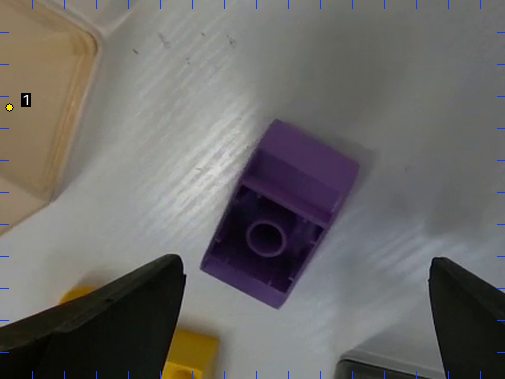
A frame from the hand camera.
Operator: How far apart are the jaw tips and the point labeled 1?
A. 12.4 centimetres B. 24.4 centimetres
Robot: A. 12.4 centimetres
